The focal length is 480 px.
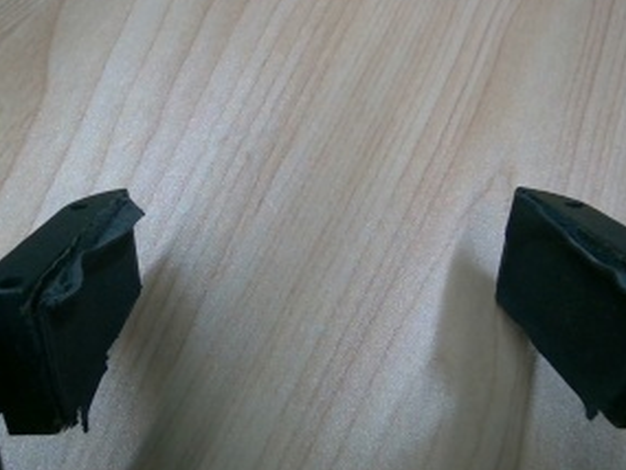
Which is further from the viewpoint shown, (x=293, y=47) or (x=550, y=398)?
(x=293, y=47)

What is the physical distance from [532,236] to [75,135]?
10.3 cm

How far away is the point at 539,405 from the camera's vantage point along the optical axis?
9.4cm

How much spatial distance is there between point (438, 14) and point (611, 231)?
0.287ft

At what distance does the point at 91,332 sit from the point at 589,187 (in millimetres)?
112

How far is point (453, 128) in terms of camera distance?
0.12m

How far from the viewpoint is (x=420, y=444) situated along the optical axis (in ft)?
0.29

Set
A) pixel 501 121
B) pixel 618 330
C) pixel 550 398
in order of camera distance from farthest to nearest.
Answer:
pixel 501 121, pixel 550 398, pixel 618 330

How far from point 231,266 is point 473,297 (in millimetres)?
51

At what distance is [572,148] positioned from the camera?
0.12 m

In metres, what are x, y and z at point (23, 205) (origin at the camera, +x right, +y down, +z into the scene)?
(-0.066, -0.007, 0.104)

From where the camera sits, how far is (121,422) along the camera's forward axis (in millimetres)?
87

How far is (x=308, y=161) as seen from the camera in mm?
113

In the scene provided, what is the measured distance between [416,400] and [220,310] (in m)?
0.04

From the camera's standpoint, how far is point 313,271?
10.2 cm

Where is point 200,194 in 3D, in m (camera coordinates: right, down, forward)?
(-0.026, -0.009, 0.108)

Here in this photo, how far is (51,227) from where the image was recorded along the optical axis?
2.85 inches

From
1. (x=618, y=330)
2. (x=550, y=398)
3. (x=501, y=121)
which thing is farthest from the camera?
(x=501, y=121)

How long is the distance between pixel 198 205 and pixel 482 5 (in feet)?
0.33

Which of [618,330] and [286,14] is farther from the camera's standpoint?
[286,14]

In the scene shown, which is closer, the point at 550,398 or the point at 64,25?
the point at 550,398

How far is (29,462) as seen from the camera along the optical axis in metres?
0.08

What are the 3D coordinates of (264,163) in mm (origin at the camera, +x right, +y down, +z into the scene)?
(-12, -17, 112)
